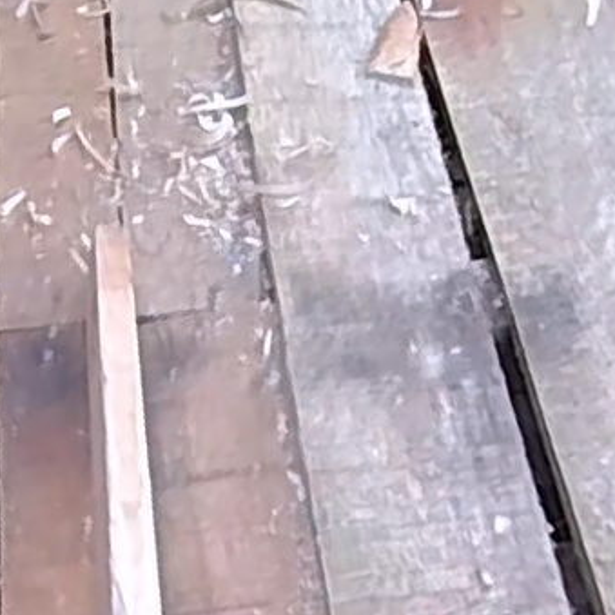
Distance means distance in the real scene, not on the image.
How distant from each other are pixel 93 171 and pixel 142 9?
0.139 meters

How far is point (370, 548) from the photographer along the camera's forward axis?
1.941ft

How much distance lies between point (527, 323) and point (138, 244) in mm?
225

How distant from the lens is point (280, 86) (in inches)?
28.61

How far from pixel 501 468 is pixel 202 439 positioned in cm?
15.5

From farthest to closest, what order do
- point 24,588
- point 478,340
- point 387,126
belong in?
point 387,126, point 478,340, point 24,588

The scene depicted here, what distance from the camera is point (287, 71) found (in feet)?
2.409

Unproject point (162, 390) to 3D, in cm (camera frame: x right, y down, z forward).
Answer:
(-7.9, 4.5, 63.8)

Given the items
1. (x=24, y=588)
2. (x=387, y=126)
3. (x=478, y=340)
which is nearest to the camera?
(x=24, y=588)

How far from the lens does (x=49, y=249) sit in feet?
2.217

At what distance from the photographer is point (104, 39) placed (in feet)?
2.487

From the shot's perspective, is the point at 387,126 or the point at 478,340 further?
the point at 387,126

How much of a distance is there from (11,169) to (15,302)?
0.095m

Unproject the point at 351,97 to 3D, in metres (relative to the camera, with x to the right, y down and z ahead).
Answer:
(0.028, -0.133, 0.730)

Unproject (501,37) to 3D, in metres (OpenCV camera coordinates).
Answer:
(0.128, -0.179, 0.772)

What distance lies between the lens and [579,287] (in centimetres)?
67.9

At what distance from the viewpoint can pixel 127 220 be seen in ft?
2.257

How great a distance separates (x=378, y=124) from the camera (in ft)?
2.376

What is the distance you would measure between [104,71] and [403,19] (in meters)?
0.204

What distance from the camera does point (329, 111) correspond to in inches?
28.40

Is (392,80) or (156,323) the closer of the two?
(156,323)

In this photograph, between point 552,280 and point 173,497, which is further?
point 552,280

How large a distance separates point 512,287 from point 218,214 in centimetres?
17.4
